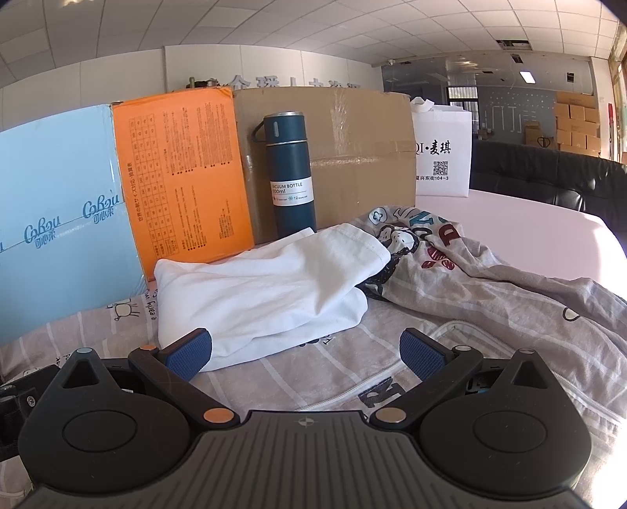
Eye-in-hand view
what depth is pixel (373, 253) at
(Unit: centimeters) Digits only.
29.1
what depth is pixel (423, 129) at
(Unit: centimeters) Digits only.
67.5
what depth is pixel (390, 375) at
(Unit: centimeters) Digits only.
20.5
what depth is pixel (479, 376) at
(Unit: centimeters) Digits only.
7.5
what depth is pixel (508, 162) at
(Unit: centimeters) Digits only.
136.7
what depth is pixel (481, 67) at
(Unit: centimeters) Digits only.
407.9
